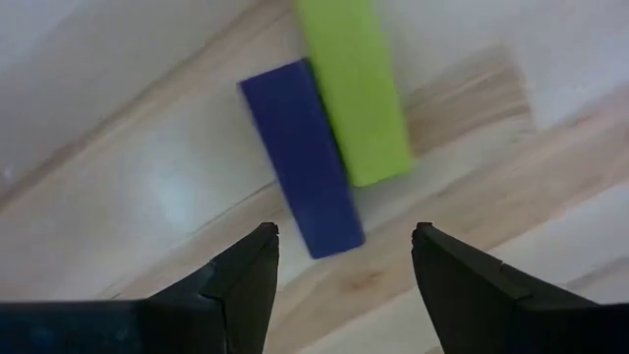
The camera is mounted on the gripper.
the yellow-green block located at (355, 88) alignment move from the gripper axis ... 0.1 inches right; 1.9 inches up
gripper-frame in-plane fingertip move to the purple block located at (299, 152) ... 0.6 inches left; 1.0 inches up
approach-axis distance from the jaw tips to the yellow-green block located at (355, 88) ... 0.5 inches
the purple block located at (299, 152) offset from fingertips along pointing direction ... 0.5 inches
